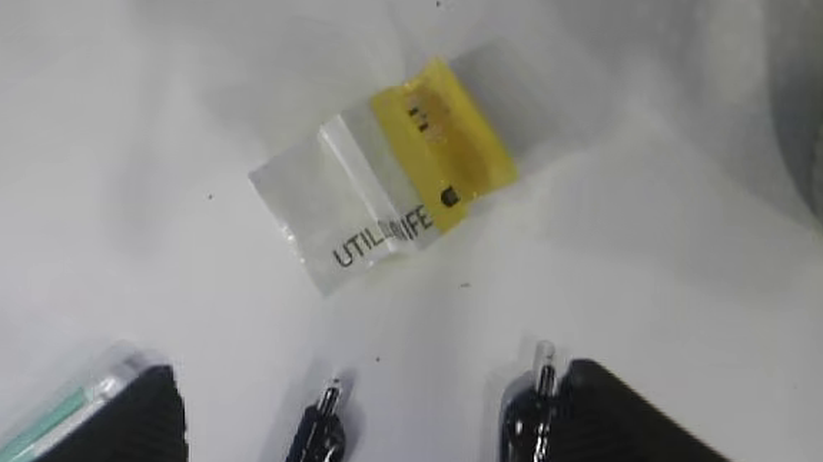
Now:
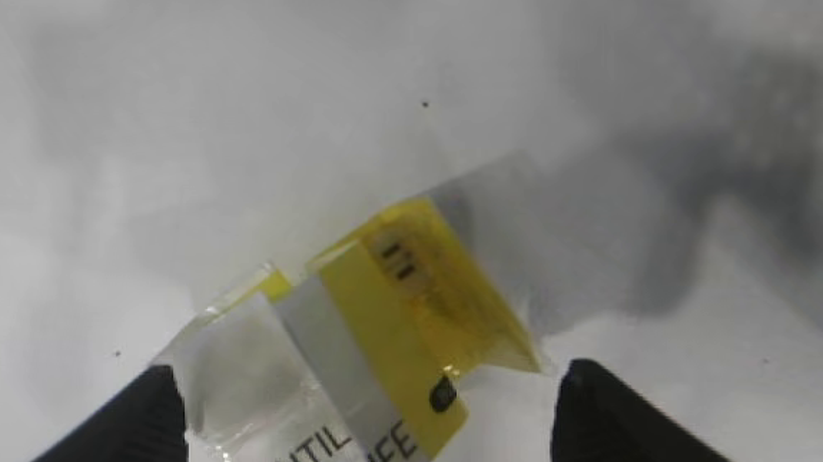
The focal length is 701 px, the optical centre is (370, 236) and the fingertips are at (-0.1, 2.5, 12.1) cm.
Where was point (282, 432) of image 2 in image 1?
[337, 230]
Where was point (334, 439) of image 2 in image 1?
[373, 238]
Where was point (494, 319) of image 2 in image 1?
[489, 154]
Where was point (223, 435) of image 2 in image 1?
[296, 228]
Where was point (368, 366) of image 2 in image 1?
[400, 166]
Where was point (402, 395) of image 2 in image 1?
[423, 189]
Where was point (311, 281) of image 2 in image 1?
[361, 106]
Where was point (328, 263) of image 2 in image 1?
[373, 96]
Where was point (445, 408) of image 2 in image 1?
[451, 205]
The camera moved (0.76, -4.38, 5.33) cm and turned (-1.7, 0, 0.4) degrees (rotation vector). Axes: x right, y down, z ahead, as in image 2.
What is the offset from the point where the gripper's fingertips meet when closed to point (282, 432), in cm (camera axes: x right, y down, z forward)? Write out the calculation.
Match in image 1: (337, 230)
Lens distortion: small
With the camera's turn undone = (337, 230) rotated by (1.7, 0, -0.4) degrees = (337, 209)
Parallax in y = 209 - 432 = -223 px
Pixels from centre = 209 - 236 = -27 px
Depth = (focal length * move down - pixels from centre * move ahead) / parallax = (701 * (-4.38) - (-27) * 5.33) / (-223) = (-3070.38 - (-143.91)) / (-223) = -2926.47 / (-223) = 13.1 cm
Right of the camera = (x - centre x) * depth / focal length = (282 - 370) * 13.1 / 701 = -1.6 cm
Down from the camera = (y - centre y) * depth / focal length = (432 - 236) * 13.1 / 701 = 3.7 cm
From the fingertips = (right, down, depth) - fingertips = (-1.6, 3.7, 13.1) - (-0.1, 2.5, 12.1) = (-1.5, 1.2, 1.0) cm
Is that point where the fingertips would close? maybe
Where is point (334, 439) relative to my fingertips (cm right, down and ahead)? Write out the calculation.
Match in image 1: (373, 238)
Lens distortion: small
With the camera's turn undone = (373, 238) rotated by (1.7, 0, -0.4) degrees = (373, 217)
Parallax in y = 217 - 439 = -222 px
Pixels from centre = 217 - 236 = -19 px
Depth = (focal length * move down - pixels from centre * move ahead) / parallax = (701 * (-4.38) - (-19) * 5.33) / (-222) = (-3070.38 - (-101.27)) / (-222) = -2969.11 / (-222) = 13.4 cm
Right of the camera = (x - centre x) * depth / focal length = (334 - 370) * 13.4 / 701 = -0.7 cm
Down from the camera = (y - centre y) * depth / focal length = (439 - 236) * 13.4 / 701 = 3.9 cm
From the fingertips = (right, down, depth) - fingertips = (-0.7, 3.9, 13.4) - (-0.1, 2.5, 12.1) = (-0.6, 1.4, 1.3) cm
Is that point where the fingertips would close? maybe
